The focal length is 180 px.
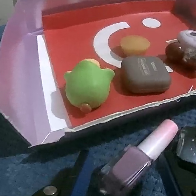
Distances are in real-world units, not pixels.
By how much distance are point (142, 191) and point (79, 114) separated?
8.8cm

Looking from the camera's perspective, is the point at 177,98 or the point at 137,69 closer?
the point at 177,98

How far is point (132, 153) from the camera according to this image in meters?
0.11

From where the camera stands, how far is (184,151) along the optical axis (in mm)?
124

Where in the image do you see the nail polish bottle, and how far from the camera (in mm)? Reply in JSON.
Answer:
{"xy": [126, 165], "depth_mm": 108}

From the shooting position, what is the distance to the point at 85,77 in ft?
0.52

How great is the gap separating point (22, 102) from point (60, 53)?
107 mm

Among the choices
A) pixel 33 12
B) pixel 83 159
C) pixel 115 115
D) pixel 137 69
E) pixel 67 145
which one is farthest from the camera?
pixel 33 12

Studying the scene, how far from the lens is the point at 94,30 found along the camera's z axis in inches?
11.02

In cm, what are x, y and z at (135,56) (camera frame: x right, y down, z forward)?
(4.1, -4.7, 20.0)

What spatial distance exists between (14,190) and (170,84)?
0.578 ft

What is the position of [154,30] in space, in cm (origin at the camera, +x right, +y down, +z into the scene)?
(9.1, -11.5, 28.3)

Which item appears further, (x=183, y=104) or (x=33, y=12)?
(x=33, y=12)

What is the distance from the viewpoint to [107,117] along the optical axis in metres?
0.12

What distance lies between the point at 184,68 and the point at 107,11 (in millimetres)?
166

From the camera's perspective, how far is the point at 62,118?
0.17 metres

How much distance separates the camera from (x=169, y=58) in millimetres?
220

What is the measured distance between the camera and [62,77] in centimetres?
21.0
